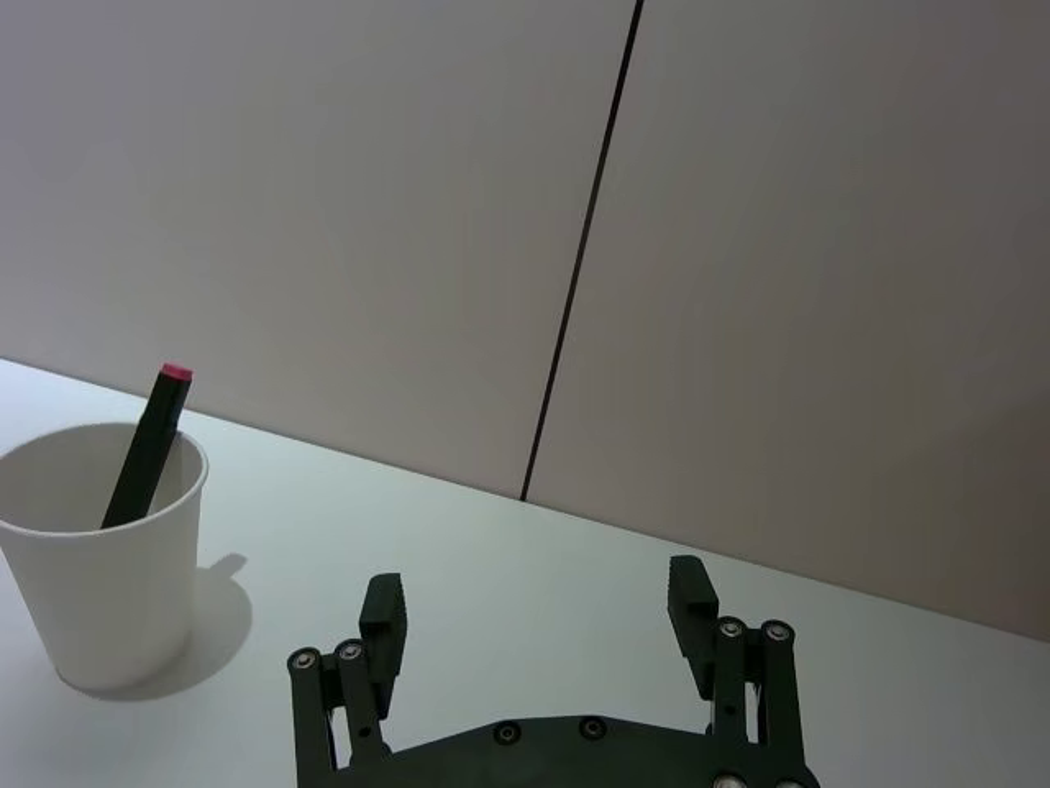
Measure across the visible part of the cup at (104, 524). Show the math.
Physical size ~ 13.6 cm
Opposite edges: (104, 424), (104, 690)
Size in the image = 690 - 424 = 266 px
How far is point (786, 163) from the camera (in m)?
0.370
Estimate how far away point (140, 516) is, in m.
0.318
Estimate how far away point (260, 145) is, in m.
0.433
